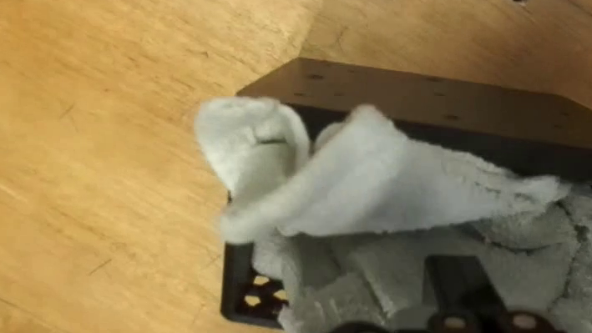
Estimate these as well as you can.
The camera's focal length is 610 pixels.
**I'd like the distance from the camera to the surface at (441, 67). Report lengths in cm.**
30.5

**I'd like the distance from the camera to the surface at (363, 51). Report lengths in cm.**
30.8

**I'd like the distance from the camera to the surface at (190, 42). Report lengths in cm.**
32.1

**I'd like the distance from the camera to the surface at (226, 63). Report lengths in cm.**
32.1

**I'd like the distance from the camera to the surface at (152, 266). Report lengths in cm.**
35.9

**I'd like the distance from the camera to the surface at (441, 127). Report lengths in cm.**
18.0

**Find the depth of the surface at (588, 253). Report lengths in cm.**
19.3

